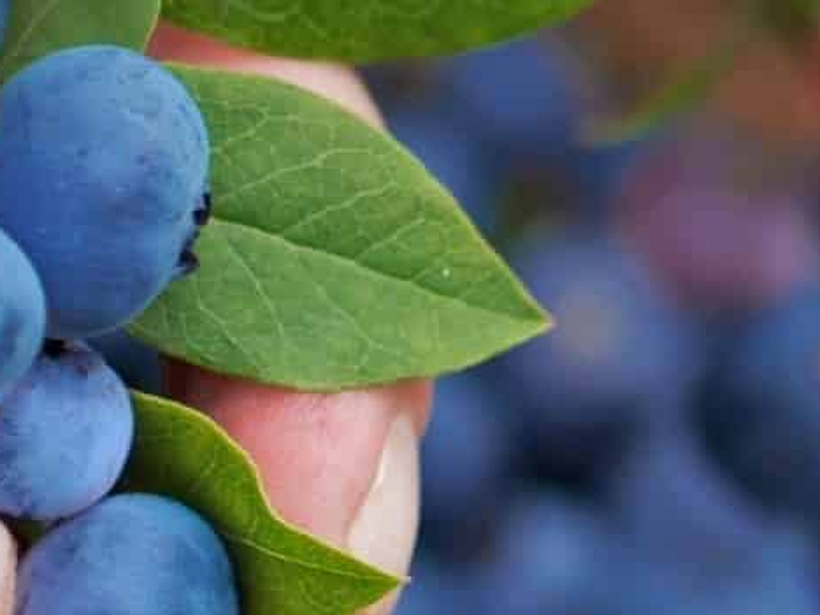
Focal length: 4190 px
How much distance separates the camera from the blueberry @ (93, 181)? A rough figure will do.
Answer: 217 millimetres
